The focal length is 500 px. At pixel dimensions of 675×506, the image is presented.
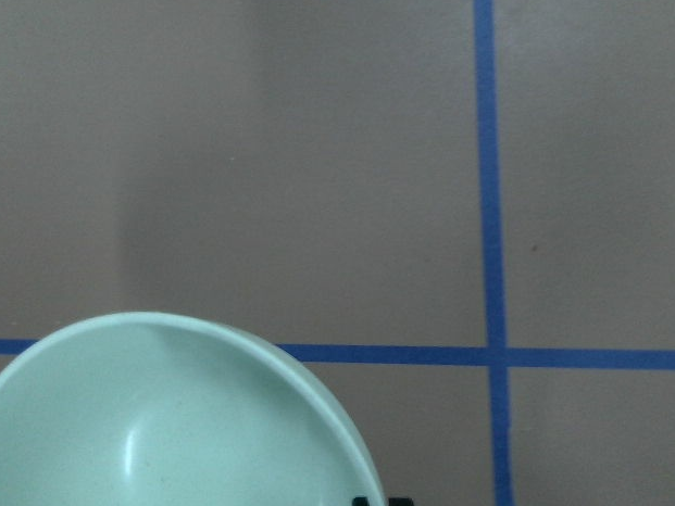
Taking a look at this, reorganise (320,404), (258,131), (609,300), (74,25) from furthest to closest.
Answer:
(74,25)
(258,131)
(609,300)
(320,404)

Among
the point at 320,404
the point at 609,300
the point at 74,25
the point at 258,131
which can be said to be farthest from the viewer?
the point at 74,25

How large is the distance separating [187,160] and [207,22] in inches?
3.17

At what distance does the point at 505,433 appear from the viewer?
256mm

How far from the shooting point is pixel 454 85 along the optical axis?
0.862 feet

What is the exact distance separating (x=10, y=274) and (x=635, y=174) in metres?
0.37

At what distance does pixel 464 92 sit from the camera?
26.2cm

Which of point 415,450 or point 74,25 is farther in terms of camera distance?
point 74,25

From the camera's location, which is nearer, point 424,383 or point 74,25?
point 424,383

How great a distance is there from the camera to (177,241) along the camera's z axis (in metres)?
0.30

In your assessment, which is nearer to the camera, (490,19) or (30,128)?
(490,19)

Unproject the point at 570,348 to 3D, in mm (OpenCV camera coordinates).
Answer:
(117, 48, 251)

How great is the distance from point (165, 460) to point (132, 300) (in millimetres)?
133

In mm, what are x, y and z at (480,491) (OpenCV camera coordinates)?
(74, 123, 258)

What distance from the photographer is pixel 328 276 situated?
0.909 feet

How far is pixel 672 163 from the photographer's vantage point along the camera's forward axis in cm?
24.3

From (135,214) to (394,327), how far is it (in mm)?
167

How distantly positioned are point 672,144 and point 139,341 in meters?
0.26

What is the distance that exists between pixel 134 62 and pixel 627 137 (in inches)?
10.87

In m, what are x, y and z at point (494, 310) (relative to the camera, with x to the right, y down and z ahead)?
(0.081, 0.029, 0.259)

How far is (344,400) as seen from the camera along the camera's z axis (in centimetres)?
27.4

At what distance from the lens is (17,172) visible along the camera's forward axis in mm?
318

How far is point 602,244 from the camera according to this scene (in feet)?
0.82
